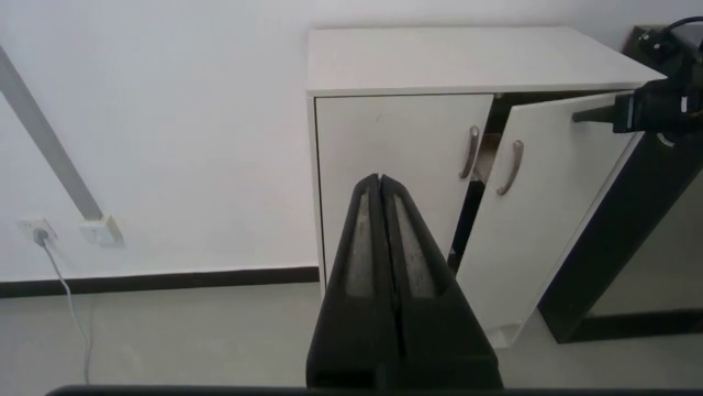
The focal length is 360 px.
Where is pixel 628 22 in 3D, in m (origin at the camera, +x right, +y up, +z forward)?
(0.622, 0.403, 0.800)

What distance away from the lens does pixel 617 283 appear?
36.31 inches

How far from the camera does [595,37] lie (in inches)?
32.04

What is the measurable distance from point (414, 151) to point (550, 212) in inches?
13.69

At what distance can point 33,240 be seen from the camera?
104.4 centimetres

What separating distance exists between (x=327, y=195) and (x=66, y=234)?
2.983 ft

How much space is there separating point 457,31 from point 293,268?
85.4 centimetres

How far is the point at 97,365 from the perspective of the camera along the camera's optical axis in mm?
1058

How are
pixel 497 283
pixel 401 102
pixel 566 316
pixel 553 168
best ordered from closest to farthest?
pixel 401 102, pixel 553 168, pixel 497 283, pixel 566 316

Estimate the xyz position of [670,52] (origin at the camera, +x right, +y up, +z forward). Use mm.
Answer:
(642, 302, 718)

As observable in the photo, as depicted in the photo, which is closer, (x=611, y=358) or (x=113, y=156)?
(x=113, y=156)

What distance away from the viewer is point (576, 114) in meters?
0.567

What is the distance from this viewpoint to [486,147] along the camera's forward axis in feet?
2.067

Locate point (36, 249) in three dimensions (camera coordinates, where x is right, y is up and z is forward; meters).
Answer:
(-0.943, -0.139, 1.073)

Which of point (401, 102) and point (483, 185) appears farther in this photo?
point (483, 185)

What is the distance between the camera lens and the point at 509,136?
58.9cm

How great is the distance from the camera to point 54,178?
915 mm

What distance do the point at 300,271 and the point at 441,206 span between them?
68.4cm

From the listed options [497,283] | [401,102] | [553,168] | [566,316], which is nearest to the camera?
[401,102]

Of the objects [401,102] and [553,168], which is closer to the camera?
[401,102]

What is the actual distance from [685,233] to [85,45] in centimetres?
136.7

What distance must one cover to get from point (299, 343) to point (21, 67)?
3.160ft

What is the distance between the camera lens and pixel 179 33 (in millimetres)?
729
